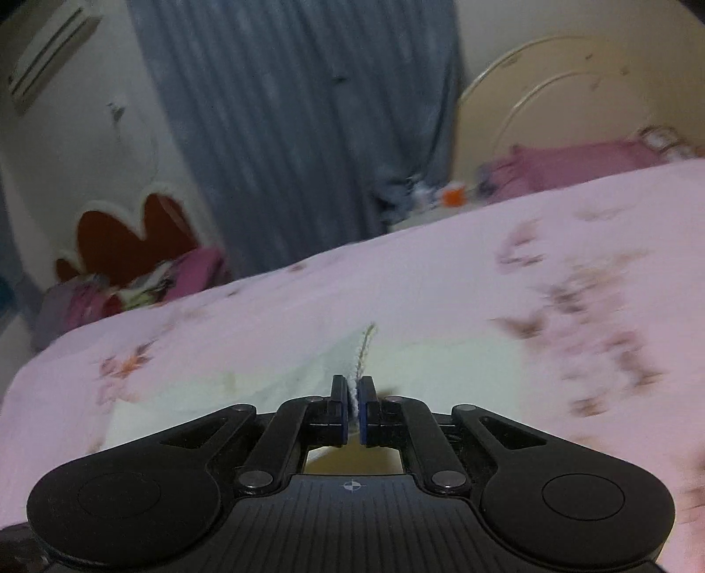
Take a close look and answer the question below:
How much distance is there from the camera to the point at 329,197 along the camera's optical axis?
1393 millimetres

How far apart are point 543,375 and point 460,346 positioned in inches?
2.93

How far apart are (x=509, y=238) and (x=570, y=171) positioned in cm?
108.2

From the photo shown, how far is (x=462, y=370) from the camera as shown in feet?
0.79

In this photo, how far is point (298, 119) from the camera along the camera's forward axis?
118.9 centimetres

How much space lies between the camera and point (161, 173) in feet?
4.42

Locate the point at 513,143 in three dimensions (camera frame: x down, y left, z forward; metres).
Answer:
(-0.723, -0.717, 1.222)

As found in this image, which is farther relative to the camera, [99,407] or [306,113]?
[306,113]

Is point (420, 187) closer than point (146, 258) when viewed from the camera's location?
Yes

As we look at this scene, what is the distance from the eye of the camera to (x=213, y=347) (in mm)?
369

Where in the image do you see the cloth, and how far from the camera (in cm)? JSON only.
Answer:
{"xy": [441, 366], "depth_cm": 25.2}

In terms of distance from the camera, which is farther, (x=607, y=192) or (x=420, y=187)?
(x=420, y=187)

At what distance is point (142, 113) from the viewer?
116.8 cm

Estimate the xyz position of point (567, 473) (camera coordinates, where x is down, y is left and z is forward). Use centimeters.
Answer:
(3.5, -4.4, 5.1)

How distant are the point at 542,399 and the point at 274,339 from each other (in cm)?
26.5

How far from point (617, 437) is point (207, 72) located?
1594 millimetres

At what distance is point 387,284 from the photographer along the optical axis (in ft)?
1.18

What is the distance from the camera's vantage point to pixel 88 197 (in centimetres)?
137.3
